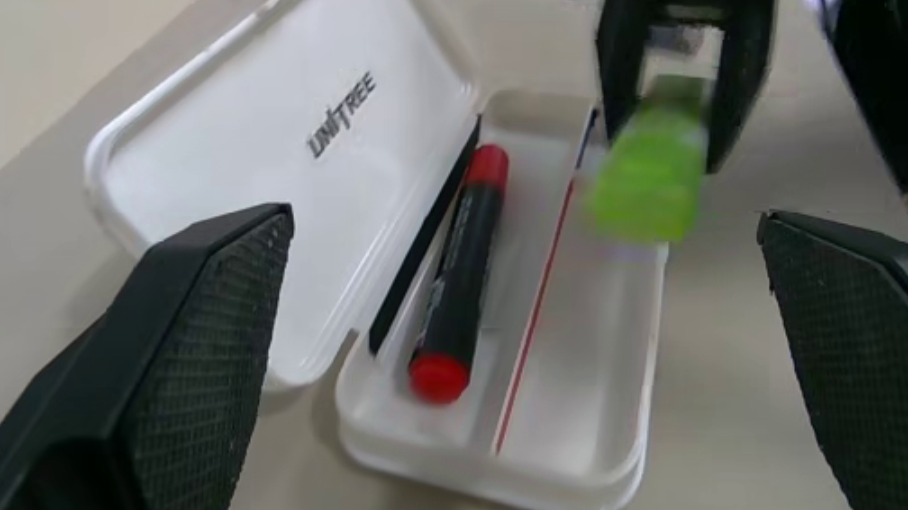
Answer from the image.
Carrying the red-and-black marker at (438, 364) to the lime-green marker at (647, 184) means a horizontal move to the right in the frame.
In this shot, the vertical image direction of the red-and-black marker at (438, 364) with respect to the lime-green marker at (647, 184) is down.
